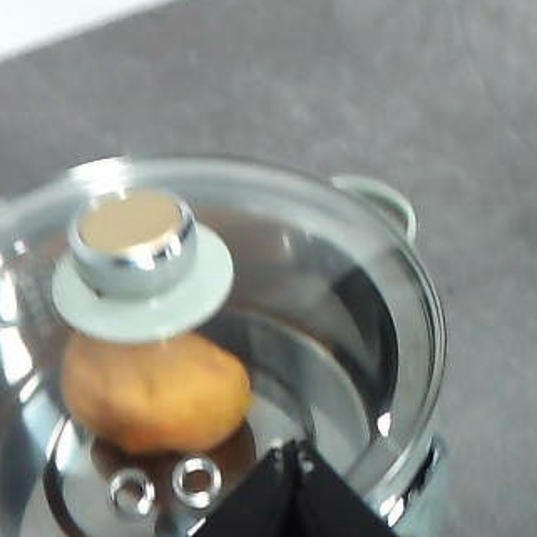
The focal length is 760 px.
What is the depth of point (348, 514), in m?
0.101
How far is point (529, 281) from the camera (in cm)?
51.5
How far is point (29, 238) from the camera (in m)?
0.369
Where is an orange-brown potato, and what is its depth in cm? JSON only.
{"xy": [176, 395], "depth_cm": 33.1}
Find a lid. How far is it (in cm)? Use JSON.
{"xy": [132, 275], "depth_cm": 26.6}
